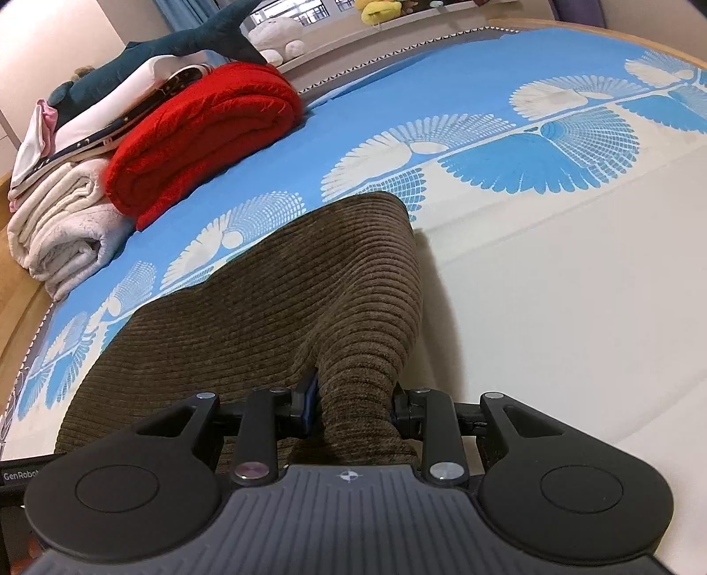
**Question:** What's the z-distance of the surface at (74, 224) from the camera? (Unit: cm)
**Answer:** 71.0

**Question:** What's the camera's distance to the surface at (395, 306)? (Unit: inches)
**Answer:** 5.3

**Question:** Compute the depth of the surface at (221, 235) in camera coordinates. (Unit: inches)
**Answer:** 19.3

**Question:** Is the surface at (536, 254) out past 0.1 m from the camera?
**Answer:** Yes.

